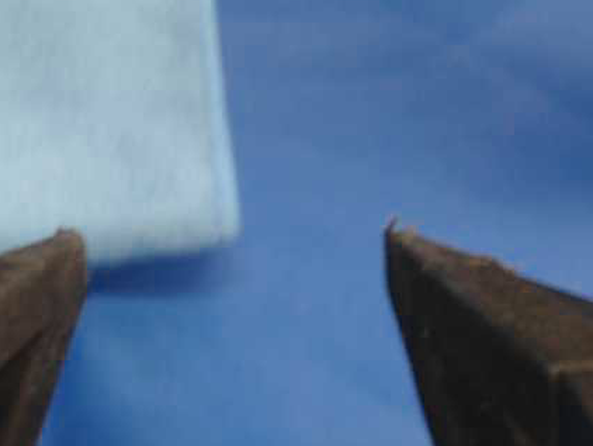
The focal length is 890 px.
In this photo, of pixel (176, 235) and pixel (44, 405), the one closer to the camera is pixel (44, 405).
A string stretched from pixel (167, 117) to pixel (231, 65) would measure 2.1 cm.
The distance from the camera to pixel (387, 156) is 22.6 cm.
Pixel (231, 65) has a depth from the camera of 21.9 cm.
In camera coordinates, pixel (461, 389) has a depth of 13.8 cm.
